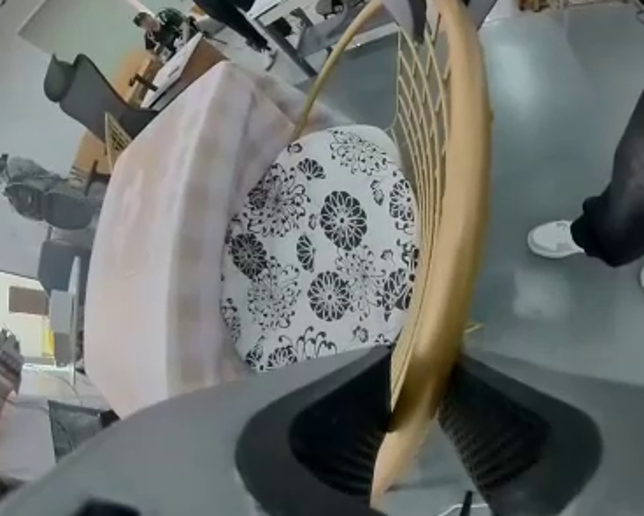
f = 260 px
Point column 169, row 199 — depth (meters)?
around 0.385 meters
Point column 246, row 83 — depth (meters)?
around 0.436 meters
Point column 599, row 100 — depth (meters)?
around 0.463 meters
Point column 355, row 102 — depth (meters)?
around 1.133 meters
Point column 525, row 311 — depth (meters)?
around 0.601 meters
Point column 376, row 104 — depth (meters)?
around 1.049 meters
